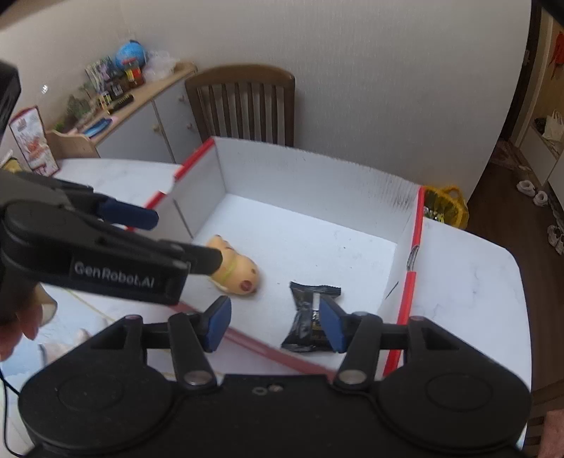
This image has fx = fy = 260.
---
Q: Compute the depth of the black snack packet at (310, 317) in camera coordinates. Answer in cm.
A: 25.9 centimeters.
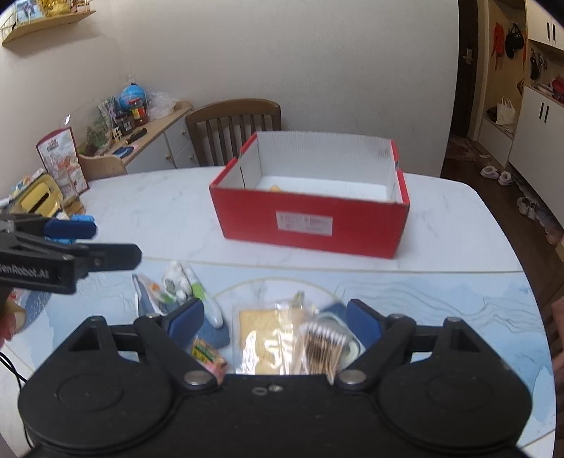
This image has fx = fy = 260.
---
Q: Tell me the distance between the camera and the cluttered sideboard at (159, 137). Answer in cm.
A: 91.9 centimeters.
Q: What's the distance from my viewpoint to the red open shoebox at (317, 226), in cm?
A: 37.1 centimeters.
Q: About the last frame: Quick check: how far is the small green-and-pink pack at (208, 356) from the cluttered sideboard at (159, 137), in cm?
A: 92.7 centimeters.
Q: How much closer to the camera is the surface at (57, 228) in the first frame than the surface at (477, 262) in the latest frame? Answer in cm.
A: 26.5 centimeters.
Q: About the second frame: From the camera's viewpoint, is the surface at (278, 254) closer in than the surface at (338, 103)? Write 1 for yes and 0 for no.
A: 1
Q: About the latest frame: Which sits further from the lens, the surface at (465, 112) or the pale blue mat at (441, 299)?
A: The surface at (465, 112).
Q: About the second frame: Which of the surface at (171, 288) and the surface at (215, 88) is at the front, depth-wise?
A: The surface at (171, 288).
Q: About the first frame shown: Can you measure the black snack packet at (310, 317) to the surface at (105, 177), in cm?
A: 55.1 centimeters.
